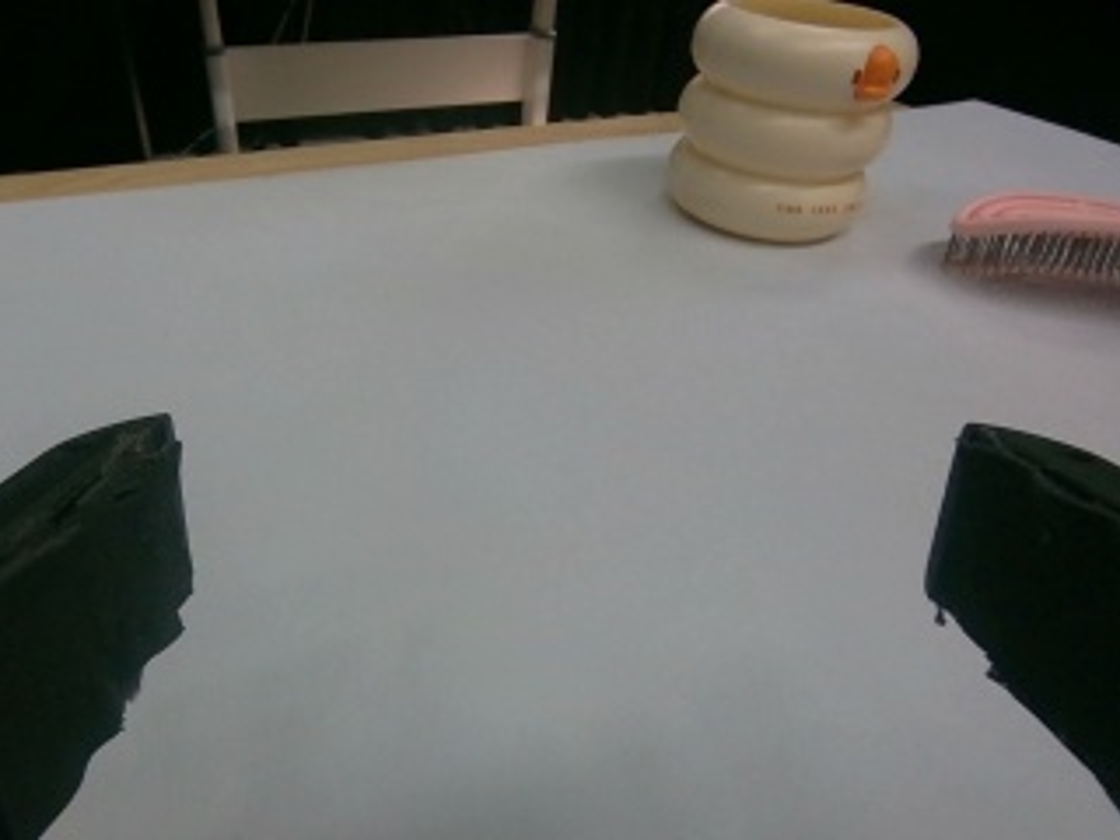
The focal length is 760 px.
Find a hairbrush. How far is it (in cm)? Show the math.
Pixel: (1023, 236)
Opposite edges: (1087, 281), (1102, 202)
Span in the image = √((1102 - 1087)² + (281 - 202)²) = 80 px
True span ≈ 3.8 cm
Depth = focal length · true span / span in the image = 760 · 3.8 / 80 = 36.1 cm
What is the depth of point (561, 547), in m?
0.215
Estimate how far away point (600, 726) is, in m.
0.172
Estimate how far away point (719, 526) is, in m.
0.225
